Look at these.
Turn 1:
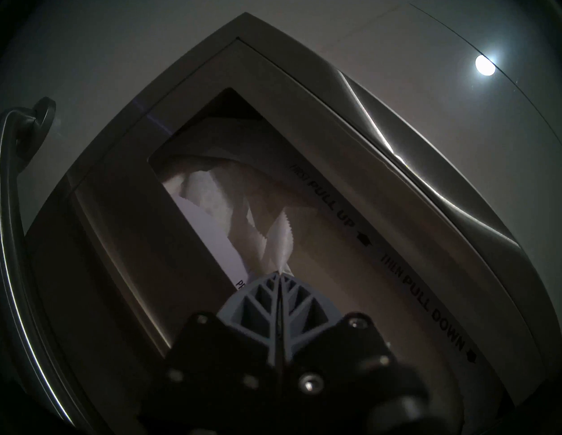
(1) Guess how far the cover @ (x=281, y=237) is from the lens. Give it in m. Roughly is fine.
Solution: around 0.13 meters
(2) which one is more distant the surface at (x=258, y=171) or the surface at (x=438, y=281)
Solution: the surface at (x=258, y=171)
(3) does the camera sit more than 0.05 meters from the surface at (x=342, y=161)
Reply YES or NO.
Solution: YES
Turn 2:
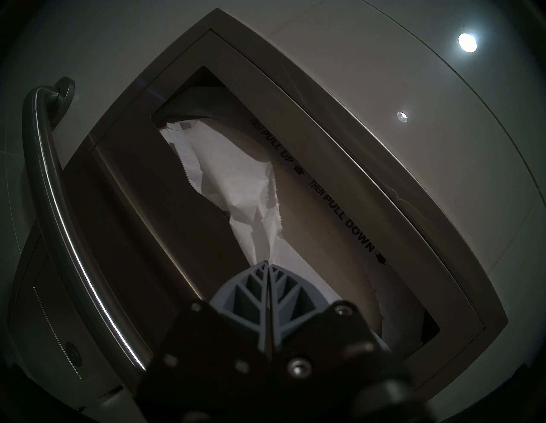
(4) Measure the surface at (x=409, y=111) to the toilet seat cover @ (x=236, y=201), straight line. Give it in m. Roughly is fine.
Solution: around 0.16 meters
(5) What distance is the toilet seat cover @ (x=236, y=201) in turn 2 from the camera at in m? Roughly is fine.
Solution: around 0.14 meters
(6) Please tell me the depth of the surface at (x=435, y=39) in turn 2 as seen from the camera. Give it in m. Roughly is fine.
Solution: around 0.16 meters
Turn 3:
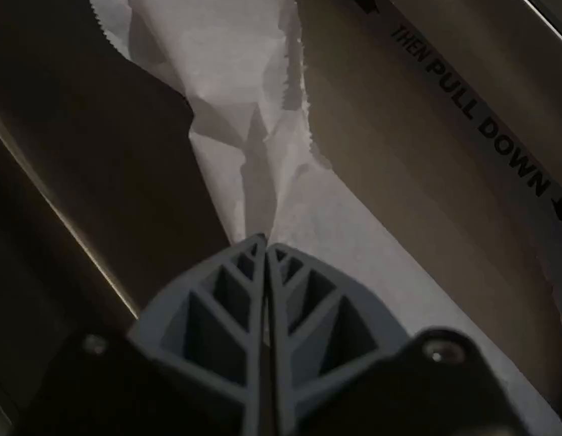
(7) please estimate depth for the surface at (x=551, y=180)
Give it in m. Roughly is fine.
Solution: around 0.16 meters
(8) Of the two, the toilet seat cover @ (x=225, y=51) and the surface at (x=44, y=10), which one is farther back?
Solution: the surface at (x=44, y=10)
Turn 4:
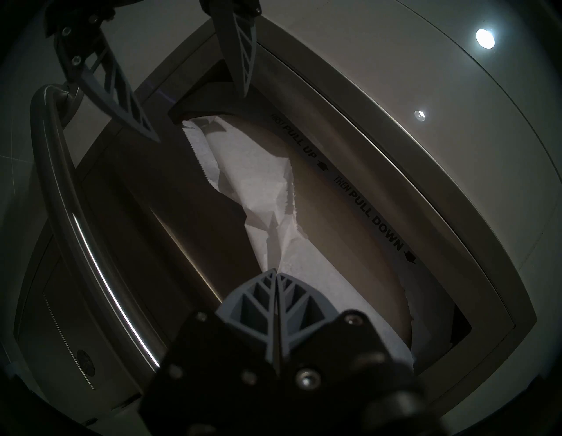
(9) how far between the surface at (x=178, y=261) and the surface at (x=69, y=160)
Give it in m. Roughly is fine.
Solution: around 0.15 meters
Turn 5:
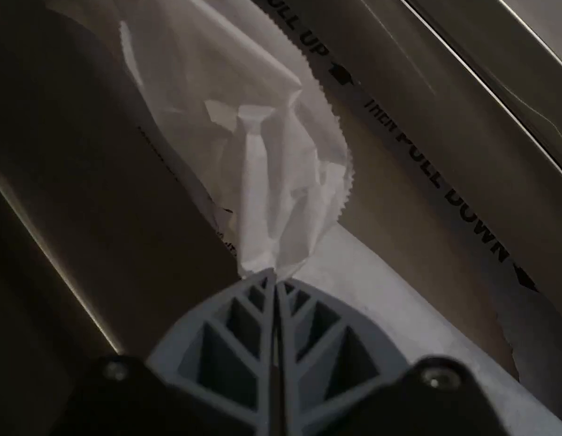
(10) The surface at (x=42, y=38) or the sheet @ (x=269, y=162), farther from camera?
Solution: the surface at (x=42, y=38)
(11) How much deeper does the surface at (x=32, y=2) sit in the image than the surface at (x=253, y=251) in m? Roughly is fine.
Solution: around 0.06 meters
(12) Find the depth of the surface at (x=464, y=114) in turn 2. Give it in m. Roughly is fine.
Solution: around 0.15 meters
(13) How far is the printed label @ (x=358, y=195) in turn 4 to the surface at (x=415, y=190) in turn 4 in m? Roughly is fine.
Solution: around 0.04 meters
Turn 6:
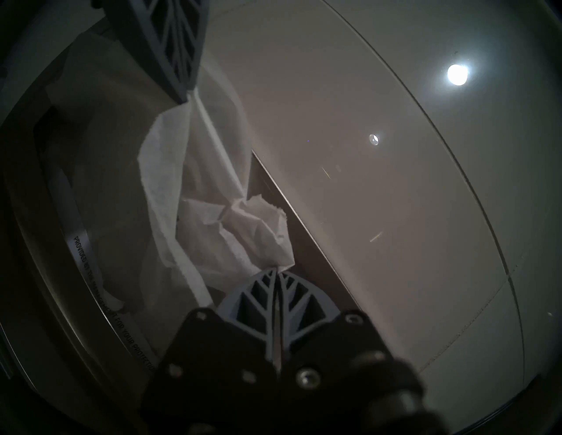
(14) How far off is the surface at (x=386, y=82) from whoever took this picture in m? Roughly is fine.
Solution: around 0.14 meters
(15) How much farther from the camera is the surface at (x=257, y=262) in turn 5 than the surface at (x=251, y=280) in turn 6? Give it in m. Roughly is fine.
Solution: 0.03 meters
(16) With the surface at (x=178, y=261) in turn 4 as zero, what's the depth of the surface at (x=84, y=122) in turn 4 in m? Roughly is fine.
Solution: around 0.05 meters
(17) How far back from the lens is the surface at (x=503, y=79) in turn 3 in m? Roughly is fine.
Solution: around 0.15 meters
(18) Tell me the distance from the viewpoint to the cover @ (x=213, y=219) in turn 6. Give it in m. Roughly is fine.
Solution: around 0.12 meters
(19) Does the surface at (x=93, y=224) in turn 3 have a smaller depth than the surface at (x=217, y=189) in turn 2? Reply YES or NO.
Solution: NO
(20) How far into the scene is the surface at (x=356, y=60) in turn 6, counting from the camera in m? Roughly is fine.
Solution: around 0.14 meters
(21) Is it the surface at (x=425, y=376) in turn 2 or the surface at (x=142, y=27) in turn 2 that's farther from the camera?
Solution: the surface at (x=142, y=27) in turn 2
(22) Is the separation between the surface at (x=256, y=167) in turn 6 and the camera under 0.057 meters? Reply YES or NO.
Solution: NO
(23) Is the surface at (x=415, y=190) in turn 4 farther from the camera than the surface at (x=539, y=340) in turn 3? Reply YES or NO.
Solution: NO
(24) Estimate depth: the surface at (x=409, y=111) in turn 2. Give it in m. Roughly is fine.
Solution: around 0.16 meters
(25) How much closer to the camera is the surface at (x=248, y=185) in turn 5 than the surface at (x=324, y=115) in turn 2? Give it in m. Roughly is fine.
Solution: 0.04 meters
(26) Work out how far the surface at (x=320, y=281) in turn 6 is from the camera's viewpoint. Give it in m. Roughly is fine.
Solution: around 0.12 meters
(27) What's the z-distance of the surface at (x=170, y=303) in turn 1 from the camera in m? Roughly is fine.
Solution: around 0.12 meters
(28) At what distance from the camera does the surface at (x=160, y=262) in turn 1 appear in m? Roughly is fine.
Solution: around 0.13 meters
